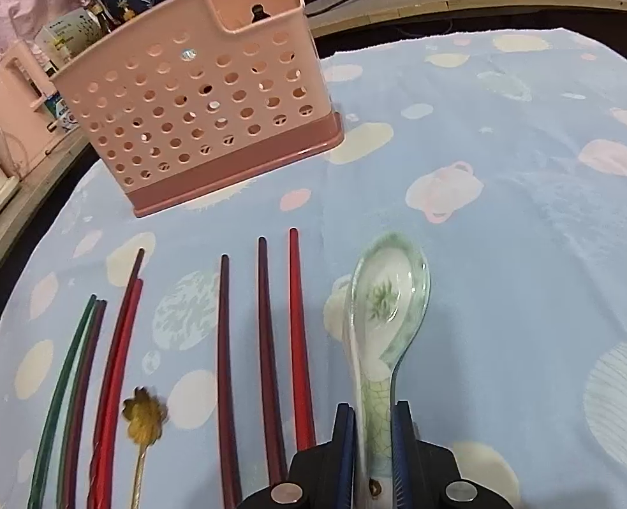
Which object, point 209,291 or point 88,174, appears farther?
point 88,174

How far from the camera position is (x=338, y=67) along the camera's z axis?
399 mm

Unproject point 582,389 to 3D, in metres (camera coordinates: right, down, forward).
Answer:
(0.093, 0.045, 0.108)

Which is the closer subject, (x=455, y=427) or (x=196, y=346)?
(x=455, y=427)

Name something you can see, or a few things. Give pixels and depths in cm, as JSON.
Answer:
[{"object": "white-green ceramic spoon", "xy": [387, 311], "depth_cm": 14.1}, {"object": "blue cloth", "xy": [595, 247], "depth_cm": 14.4}, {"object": "basket", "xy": [192, 101], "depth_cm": 24.7}]

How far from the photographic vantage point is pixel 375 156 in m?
0.24

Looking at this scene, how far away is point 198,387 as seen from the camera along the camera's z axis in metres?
0.17

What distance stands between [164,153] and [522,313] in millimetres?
255

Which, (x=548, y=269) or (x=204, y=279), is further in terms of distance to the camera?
(x=204, y=279)

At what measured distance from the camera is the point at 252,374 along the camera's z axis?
16.4 cm

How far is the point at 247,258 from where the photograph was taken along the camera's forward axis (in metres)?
0.22

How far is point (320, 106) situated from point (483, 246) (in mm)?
156

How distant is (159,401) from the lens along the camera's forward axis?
0.569 ft

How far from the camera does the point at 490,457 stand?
0.350 ft

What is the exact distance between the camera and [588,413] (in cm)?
10.2

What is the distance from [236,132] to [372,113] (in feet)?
0.34

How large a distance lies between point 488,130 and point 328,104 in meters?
0.11

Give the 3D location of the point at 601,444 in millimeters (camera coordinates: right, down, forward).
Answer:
(93, 60, 93)
